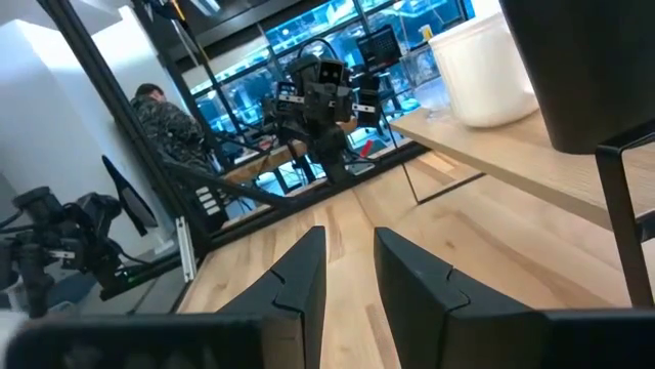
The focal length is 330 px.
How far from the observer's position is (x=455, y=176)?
1.945ft

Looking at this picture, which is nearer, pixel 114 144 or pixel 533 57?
pixel 533 57

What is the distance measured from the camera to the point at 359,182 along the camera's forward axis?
2.581 ft

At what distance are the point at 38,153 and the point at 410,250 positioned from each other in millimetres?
4292

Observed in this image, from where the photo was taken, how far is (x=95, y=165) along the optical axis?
11.156 ft

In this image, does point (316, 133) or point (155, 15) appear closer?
point (316, 133)

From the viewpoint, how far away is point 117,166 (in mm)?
3506

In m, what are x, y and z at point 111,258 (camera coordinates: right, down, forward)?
(-0.513, 0.177, 0.783)

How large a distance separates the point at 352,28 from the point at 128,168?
3.104 metres

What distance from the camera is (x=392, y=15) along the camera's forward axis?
411.8 cm

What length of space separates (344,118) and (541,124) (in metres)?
0.355

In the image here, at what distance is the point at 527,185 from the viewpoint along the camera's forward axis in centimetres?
19.9

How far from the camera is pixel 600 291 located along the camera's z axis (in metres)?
0.275

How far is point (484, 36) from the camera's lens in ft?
0.837

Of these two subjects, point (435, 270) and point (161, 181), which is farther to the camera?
point (161, 181)

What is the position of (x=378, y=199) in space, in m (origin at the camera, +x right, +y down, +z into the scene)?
(0.100, 0.030, 0.657)

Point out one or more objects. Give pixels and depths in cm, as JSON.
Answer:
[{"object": "white mug", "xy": [481, 67], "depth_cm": 26.7}, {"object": "shelf", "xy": [512, 154], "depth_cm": 23.4}, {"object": "black cup", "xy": [588, 67], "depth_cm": 16.9}, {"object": "wooden table", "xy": [345, 267], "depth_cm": 48.2}]
